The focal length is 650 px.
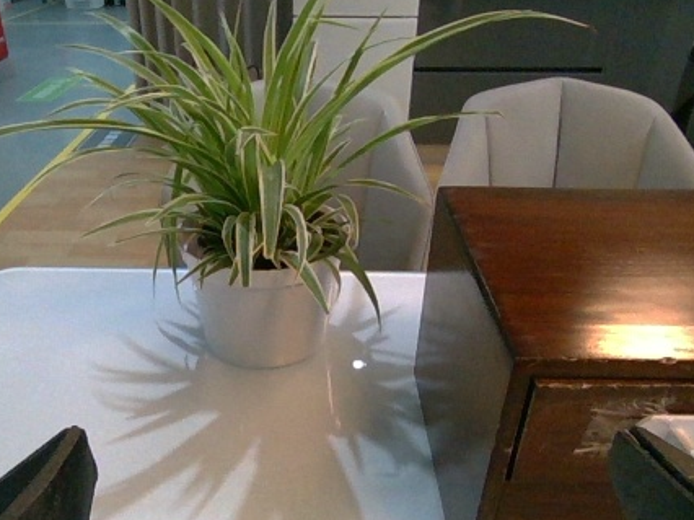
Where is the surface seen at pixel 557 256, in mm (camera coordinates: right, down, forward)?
(146, -1, 470)

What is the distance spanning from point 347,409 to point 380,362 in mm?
88

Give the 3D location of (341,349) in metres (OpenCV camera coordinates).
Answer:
(-0.007, 0.101, 0.726)

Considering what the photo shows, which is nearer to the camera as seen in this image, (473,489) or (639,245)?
(473,489)

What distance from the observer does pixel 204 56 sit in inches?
23.29

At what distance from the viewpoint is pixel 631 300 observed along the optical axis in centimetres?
42.0

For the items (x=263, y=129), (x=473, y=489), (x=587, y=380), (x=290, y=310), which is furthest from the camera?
(x=290, y=310)

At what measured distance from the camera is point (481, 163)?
1.155 meters

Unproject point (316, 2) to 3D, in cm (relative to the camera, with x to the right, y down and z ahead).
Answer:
(-2.8, -23.0, 60.4)

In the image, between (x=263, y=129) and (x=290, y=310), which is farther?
(x=290, y=310)

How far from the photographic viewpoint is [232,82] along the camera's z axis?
0.596 m

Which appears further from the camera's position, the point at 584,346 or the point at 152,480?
the point at 152,480

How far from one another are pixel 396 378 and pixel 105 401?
0.984 ft

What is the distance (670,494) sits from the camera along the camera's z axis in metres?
0.088

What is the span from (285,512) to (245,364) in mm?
201

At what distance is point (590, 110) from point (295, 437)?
0.865m

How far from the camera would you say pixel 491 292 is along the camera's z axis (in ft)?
1.384

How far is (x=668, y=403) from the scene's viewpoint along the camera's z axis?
37.2 cm

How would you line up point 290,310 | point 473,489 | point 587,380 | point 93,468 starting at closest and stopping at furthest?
point 93,468, point 587,380, point 473,489, point 290,310

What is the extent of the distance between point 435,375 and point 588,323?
0.201m

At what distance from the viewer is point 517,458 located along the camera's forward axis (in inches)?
15.23

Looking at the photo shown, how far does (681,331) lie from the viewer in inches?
15.33

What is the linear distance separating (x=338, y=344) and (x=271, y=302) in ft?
0.421
